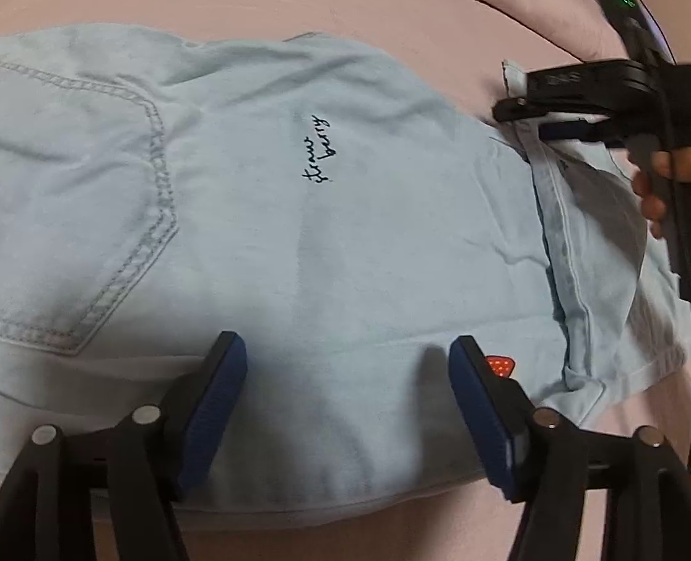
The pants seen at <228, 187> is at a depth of 123 millimeters.
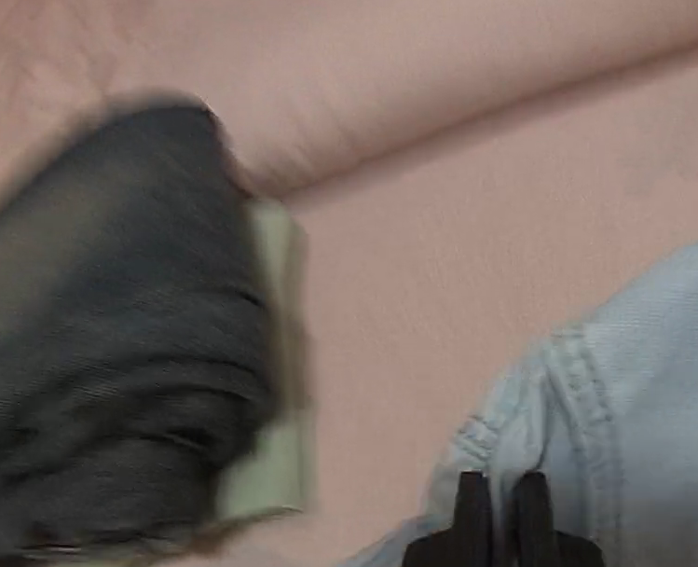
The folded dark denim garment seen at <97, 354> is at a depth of 191 millimeters.
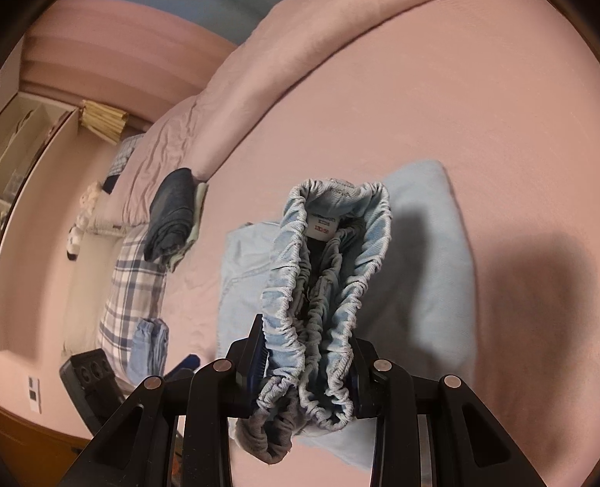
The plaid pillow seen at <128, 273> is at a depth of 625 millimeters.
